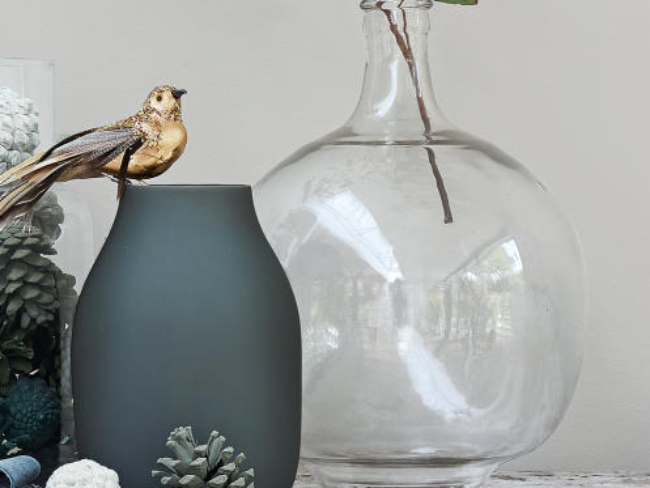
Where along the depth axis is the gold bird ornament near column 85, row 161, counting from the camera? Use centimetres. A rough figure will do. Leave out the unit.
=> 126
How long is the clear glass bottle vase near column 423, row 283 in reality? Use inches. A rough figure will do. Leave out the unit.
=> 12
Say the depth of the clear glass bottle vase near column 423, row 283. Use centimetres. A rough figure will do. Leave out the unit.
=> 135
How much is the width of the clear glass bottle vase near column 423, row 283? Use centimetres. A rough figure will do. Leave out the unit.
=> 18
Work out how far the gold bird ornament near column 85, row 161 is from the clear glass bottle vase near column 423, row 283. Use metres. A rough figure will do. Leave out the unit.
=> 0.24
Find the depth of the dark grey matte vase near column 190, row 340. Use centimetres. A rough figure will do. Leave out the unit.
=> 123
